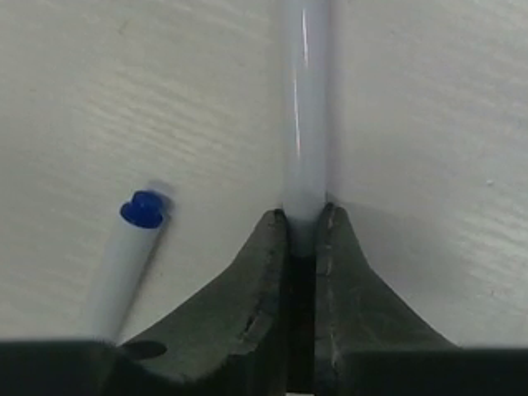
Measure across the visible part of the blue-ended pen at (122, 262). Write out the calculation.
Actual span ≈ 1.1 cm
Opposite edges: (103, 256), (146, 271)
Apparent span = √((146 - 103)² + (271 - 256)²) = 46 px
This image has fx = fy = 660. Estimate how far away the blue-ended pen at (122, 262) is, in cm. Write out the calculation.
Depth = focal length × actual span / apparent span = 660 × 1.1 / 46 = 15.8 cm
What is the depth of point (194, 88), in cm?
14.3
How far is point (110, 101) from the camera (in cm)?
14.5
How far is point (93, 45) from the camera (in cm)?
14.2
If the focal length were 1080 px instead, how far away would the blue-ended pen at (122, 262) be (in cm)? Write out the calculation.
Depth = focal length × actual span / apparent span = 1080 × 1.1 / 46 = 25.8 cm
